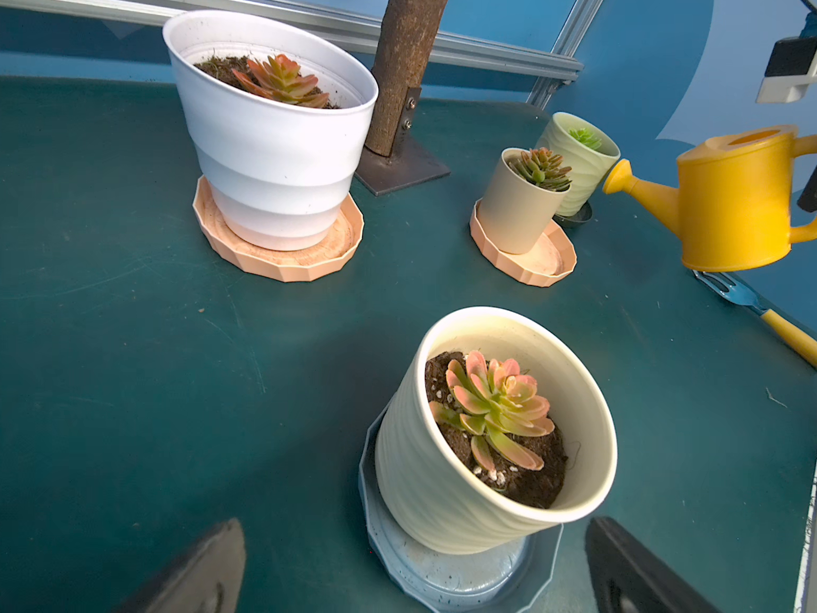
Need to align with the yellow watering can seen at (x=726, y=212): what's my horizontal and vertical correction? Correction is 31.9 cm to the right and 0.9 cm up.
Does the succulent seen at (x=494, y=392) lie on the left-hand or right-hand side of the gripper? Right, I think.
Along the line the hand is pointing, how far ahead of the fingertips does the succulent seen at (x=494, y=392) lie? That'd be 7.6 cm.
What advance is still needed to bring the fingertips level with the yellow watering can seen at (x=726, y=212)? 30.5 cm from the fingertips.
How far across, left or right, is the soil seen at (x=533, y=488) from the jaws? Roughly 5.6 cm to the right for the soil seen at (x=533, y=488).
Tell me whether the jaws would still fall short of the soil seen at (x=533, y=488) once pushed 11 cm along their axis. Answer yes or no. No
